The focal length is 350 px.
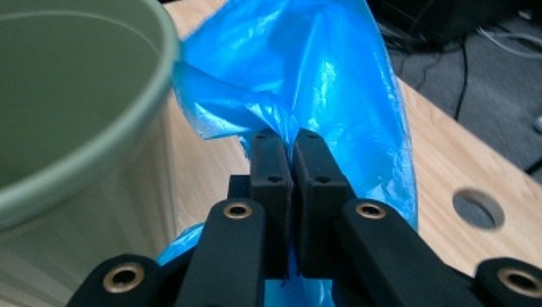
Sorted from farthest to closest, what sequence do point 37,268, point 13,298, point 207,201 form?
point 207,201 → point 13,298 → point 37,268

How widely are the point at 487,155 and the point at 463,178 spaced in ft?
0.180

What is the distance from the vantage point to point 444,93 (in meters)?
1.449

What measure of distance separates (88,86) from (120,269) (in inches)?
10.96

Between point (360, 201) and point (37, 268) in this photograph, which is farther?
point (37, 268)

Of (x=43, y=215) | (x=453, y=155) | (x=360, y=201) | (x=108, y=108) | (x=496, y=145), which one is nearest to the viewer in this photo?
(x=360, y=201)

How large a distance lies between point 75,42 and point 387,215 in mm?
286

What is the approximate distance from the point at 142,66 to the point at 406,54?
1.572 metres

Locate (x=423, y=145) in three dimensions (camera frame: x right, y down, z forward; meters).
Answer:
(0.180, -0.010, 0.420)

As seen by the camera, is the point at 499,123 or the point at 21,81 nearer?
the point at 21,81

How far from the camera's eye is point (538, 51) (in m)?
1.688

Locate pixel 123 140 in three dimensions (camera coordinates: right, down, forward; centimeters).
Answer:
(-6.4, -0.6, 14.6)

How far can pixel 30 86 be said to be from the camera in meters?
0.283

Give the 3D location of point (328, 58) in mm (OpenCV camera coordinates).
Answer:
(26, -43, 156)

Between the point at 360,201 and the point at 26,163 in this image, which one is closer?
the point at 360,201

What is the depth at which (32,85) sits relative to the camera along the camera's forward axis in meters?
0.283

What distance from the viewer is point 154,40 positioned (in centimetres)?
21.9

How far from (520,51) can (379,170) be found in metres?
1.976

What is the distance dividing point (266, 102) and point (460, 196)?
1.054 feet

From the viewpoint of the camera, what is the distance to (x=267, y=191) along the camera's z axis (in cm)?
7.9

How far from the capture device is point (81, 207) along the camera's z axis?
0.495ft

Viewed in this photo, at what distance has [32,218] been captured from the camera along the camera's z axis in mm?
132

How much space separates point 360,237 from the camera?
0.064m
